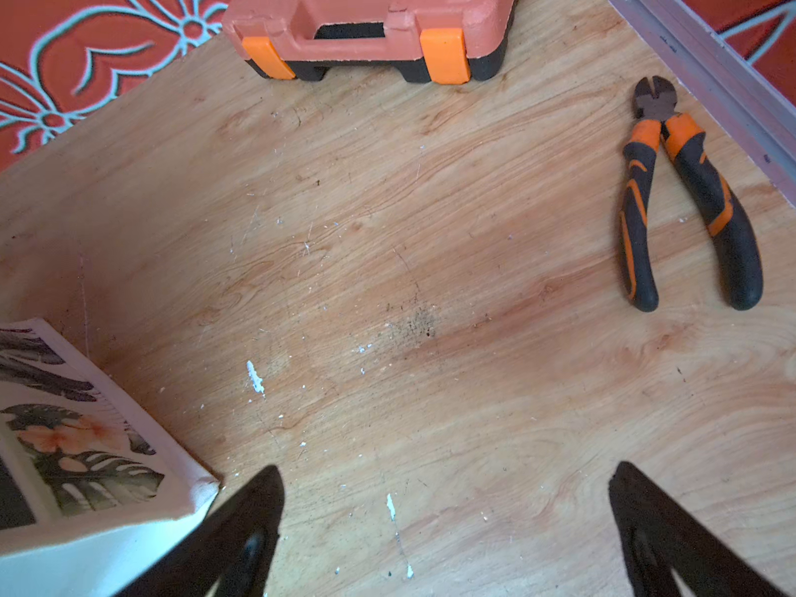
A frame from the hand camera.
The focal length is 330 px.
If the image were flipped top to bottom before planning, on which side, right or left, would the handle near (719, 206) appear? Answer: right
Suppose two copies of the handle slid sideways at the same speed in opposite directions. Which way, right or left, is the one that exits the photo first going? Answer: right
